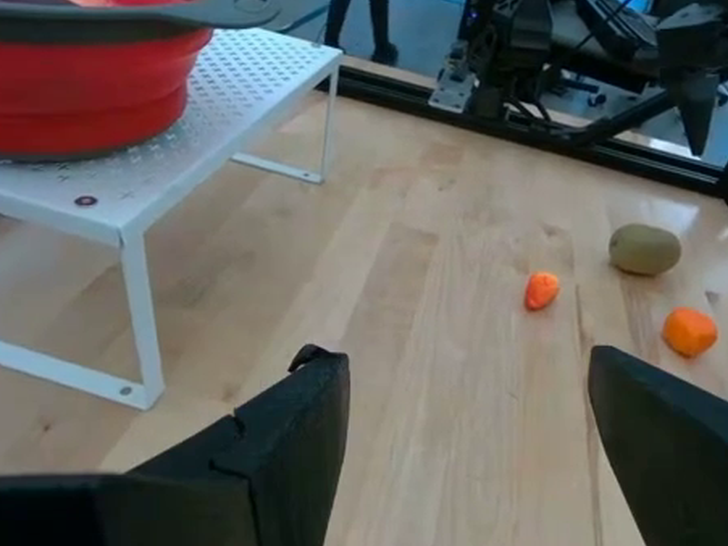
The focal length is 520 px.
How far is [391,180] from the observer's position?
59.0 cm

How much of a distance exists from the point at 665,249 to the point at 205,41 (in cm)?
44.3

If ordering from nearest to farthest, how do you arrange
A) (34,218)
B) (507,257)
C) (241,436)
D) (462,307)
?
1. (241,436)
2. (34,218)
3. (462,307)
4. (507,257)

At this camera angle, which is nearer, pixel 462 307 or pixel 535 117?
pixel 462 307

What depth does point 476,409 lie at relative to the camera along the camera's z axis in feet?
1.17

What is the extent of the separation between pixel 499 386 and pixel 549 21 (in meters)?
0.52

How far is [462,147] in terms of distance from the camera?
68.3 centimetres

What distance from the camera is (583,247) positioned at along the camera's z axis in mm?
535

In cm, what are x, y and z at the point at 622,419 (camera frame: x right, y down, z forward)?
(4.5, 2.6, 8.7)

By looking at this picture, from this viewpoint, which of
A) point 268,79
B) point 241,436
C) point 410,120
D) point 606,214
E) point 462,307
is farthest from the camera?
point 410,120

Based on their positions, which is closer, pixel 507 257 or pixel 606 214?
pixel 507 257

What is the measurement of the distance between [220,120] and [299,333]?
157 millimetres

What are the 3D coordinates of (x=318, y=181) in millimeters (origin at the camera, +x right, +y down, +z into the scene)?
(-47, -97, 563)

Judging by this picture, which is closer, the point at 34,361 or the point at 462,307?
the point at 34,361

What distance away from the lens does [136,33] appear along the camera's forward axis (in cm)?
22.4

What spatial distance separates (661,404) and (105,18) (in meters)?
0.23

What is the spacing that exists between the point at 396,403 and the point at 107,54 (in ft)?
0.83

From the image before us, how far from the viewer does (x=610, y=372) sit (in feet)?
0.30

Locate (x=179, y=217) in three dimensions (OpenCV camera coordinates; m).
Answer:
(-0.163, -0.050, 0.486)

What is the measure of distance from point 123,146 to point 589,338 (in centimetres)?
36.8

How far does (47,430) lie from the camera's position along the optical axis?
0.31 metres

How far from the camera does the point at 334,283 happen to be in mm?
441

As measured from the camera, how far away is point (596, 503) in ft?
1.02
